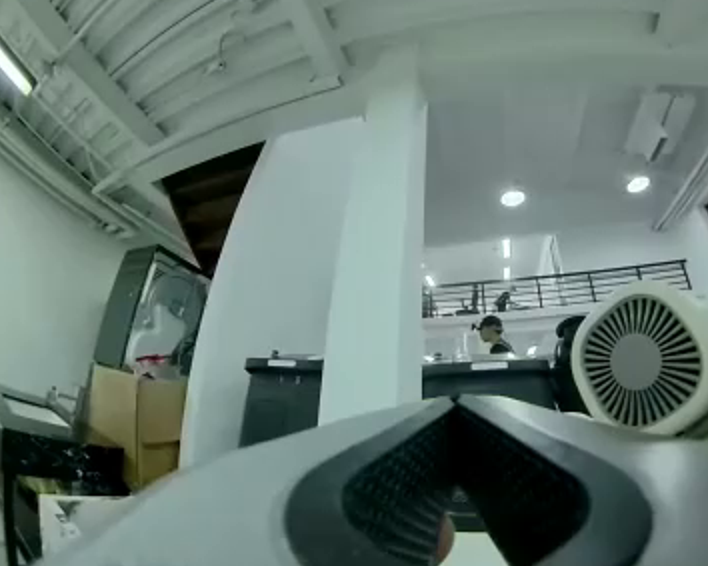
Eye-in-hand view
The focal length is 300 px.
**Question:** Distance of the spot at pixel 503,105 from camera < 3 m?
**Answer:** no

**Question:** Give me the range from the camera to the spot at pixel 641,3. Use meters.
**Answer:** approximately 0.71 m

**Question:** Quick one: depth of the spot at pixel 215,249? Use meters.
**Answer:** approximately 2.87 m

